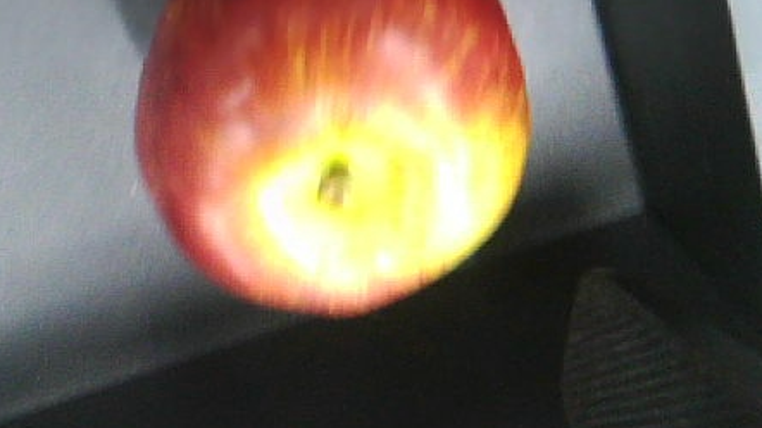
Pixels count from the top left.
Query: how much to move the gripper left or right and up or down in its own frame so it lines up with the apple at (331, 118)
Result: 12 millimeters right / 24 millimeters up.
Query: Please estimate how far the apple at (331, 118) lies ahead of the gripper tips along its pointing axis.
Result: About 25 millimeters.
